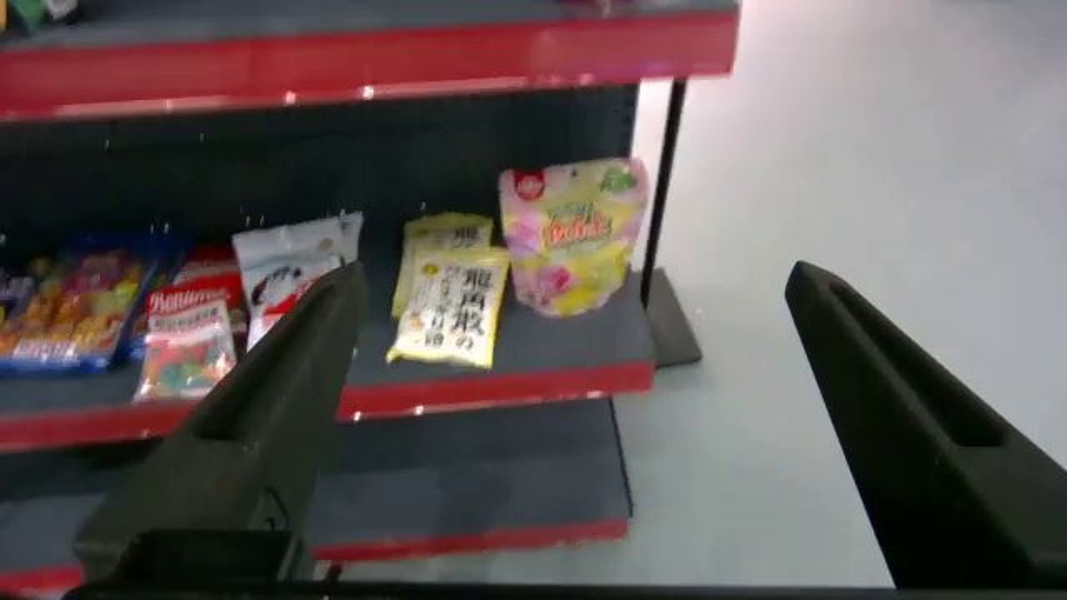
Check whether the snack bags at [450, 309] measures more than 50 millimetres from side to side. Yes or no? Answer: yes
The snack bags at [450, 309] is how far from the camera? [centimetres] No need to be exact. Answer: It's roughly 71 centimetres from the lens.
